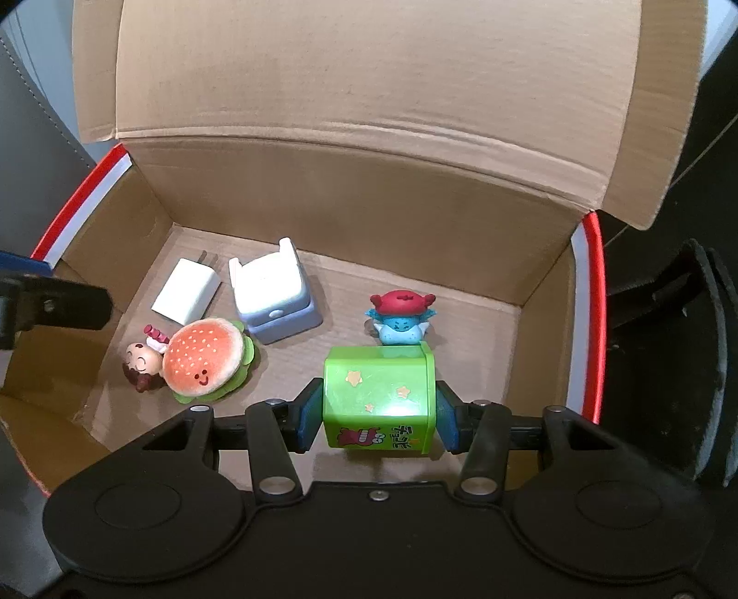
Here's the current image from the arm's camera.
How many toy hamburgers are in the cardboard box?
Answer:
There is one toy hamburger.
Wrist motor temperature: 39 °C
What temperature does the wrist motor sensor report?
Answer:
39 °C
Is distance camera to the point at (x=490, y=212) smaller than 0.3 m? True or false?
Answer:
True
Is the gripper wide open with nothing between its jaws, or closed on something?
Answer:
Closed on a green container
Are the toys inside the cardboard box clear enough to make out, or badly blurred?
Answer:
Clear enough to make out
